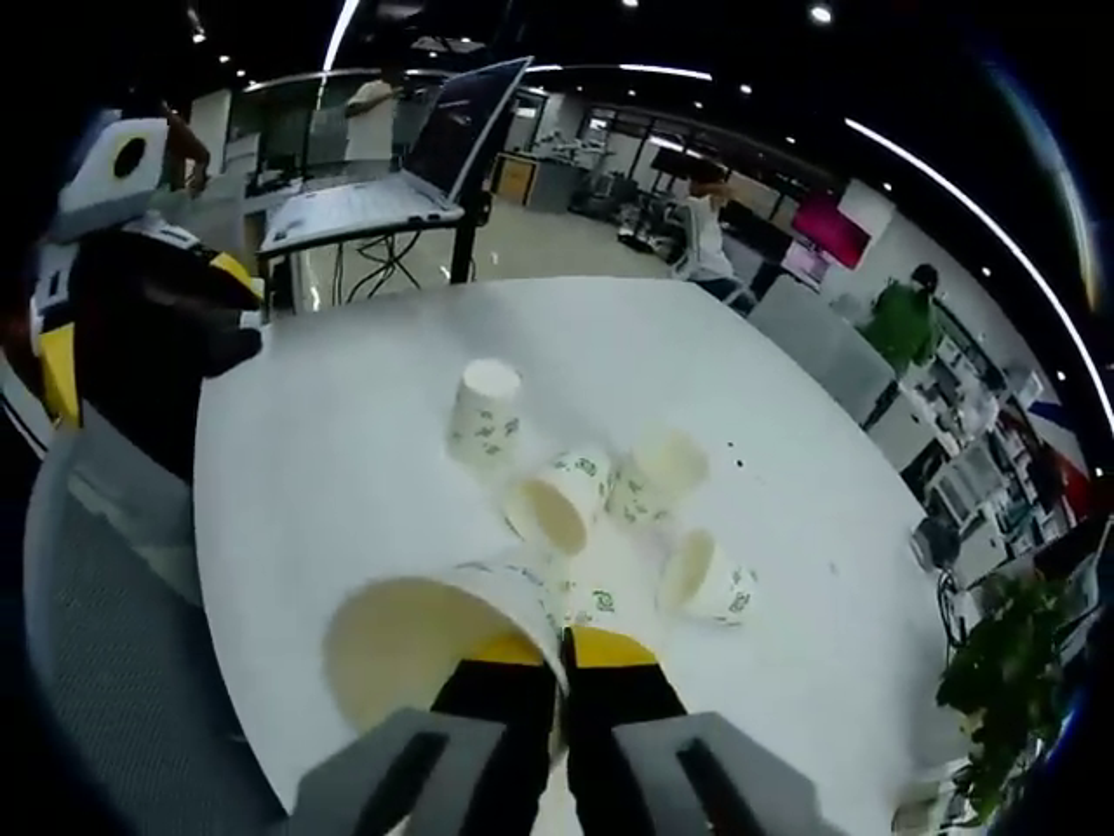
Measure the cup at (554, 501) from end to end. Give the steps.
Actual size ≈ 8.8 cm
Edge pixels: (535, 544), (578, 449)
Size in pixels = √((578 − 535)² + (544 − 449)²) = 104 px
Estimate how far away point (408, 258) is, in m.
2.23
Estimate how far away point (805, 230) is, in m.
1.72
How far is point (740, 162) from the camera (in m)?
3.14
